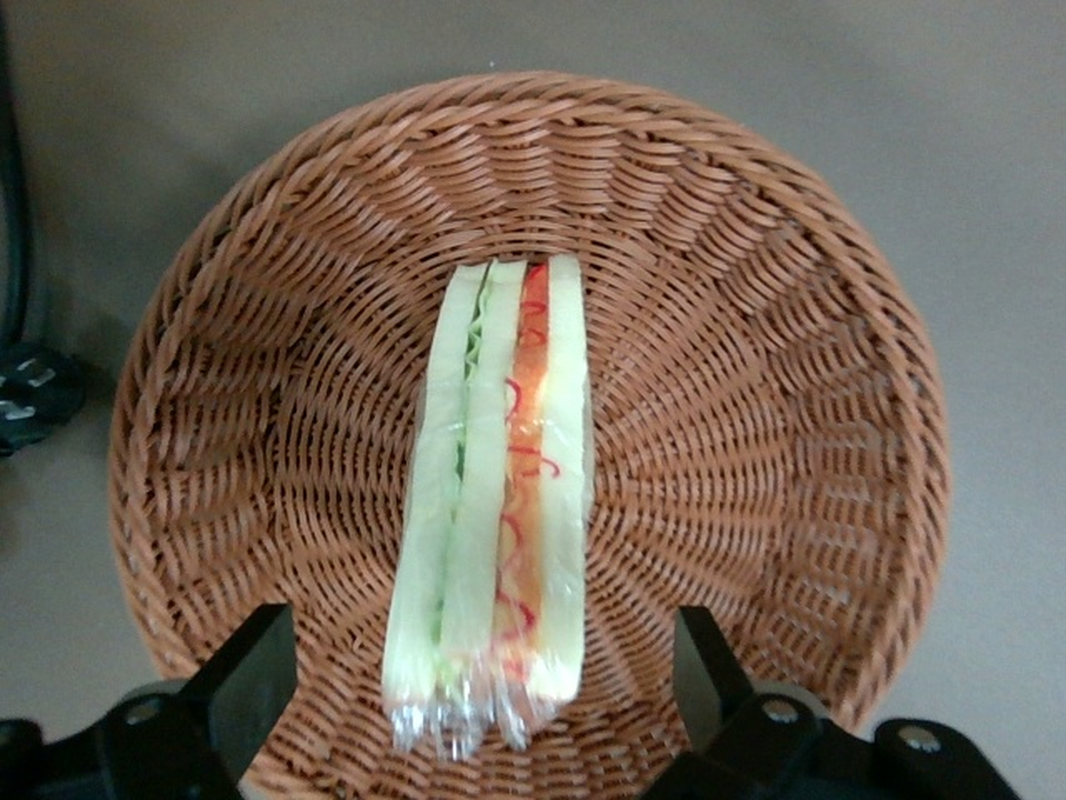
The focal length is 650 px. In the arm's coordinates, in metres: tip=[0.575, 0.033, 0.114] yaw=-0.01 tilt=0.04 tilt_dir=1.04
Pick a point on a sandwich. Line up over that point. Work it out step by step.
Sandwich: at (497, 500)
Where the gripper would land: (489, 615)
Error right in the picture ≈ 0.002 m
Error up in the picture ≈ 0.025 m
Picture right, in the arm's axes = (cos(yaw), sin(yaw)) = (cos(-0.01), sin(-0.01)) = (1.000, -0.010)
Picture up, in the arm's axes = (-sin(yaw), cos(yaw)) = (0.010, 1.000)
Move = error right * picture right + error up * picture up = 0.002 * (1.000, -0.010) + 0.025 * (0.010, 1.000) = (0.002, 0.025) m
New position = tip + move = (0.575, 0.033) + (0.002, 0.025) = (0.577, 0.058) m
Distance to move = sqrt(0.002^2 + 0.025^2) = 0.025 m
Already lined up (within 0.02 m)? 0.025 >= 0.02, so no
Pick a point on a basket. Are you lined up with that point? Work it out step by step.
Basket: at (767, 417)
Where the gripper would land: (489, 615)
Error right in the picture ≈ 0.109 m
Error up in the picture ≈ 0.034 m
Picture right, in the arm's axes = (cos(yaw), sin(yaw)) = (cos(-0.01), sin(-0.01)) = (1.000, -0.010)
Picture up, in the arm's axes = (-sin(yaw), cos(yaw)) = (0.010, 1.000)
Move = error right * picture right + error up * picture up = 0.109 * (1.000, -0.010) + 0.034 * (0.010, 1.000) = (0.109, 0.033) m
New position = tip + move = (0.575, 0.033) + (0.109, 0.033) = (0.684, 0.066) m
Distance to move = sqrt(0.109^2 + 0.033^2) = 0.114 m
Lined up (within 0.02 m)? 0.114 >= 0.02, so no
